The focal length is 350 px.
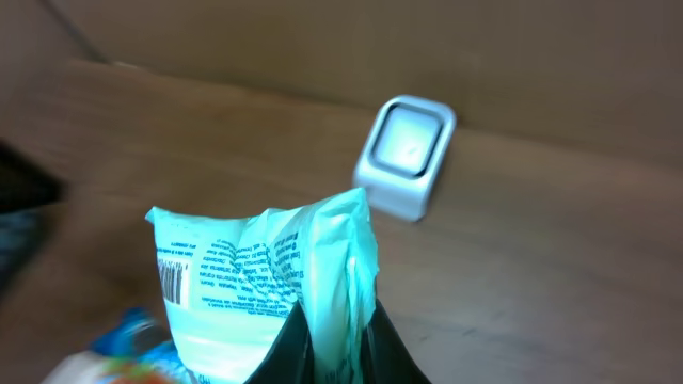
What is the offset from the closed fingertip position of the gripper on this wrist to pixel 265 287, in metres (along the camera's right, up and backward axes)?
(-0.023, 0.004, -0.014)

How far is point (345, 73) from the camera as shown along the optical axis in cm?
50.3

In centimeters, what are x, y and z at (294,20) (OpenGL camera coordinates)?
(-5.9, 22.6, -45.8)

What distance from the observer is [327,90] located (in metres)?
0.553

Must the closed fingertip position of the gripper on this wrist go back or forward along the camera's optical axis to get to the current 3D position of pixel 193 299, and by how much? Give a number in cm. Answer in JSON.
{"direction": "forward", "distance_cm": 2.3}

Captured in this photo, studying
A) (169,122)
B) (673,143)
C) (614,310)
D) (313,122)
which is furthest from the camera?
(169,122)

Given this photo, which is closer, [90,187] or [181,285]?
[181,285]

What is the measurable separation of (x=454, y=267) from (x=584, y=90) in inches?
9.49

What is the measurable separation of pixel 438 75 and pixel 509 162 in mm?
147

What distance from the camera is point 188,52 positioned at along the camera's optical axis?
62.1 cm

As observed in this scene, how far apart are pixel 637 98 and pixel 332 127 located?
36.9cm

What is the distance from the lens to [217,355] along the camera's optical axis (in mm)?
117

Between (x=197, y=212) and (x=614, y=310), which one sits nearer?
(x=614, y=310)

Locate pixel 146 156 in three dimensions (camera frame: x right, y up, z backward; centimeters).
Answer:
(-32.8, 5.8, -59.0)

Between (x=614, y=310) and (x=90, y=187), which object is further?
(x=90, y=187)

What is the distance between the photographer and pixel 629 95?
14.10 inches

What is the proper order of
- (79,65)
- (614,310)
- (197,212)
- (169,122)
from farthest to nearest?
(79,65) > (169,122) > (197,212) > (614,310)

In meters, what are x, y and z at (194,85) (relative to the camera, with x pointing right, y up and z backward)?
(-0.275, 0.200, -0.661)

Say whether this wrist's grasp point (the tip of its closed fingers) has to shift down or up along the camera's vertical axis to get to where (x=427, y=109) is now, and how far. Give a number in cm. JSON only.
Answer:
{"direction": "up", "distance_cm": 12.9}

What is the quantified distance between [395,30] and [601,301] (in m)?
0.370

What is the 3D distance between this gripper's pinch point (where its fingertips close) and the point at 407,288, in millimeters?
322

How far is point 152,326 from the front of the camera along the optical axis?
1.307 ft

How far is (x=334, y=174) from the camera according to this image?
1.622 feet

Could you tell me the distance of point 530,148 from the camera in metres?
0.451

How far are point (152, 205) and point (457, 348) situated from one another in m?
0.470

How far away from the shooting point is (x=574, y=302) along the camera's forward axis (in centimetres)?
35.6

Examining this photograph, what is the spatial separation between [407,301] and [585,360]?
0.576ft
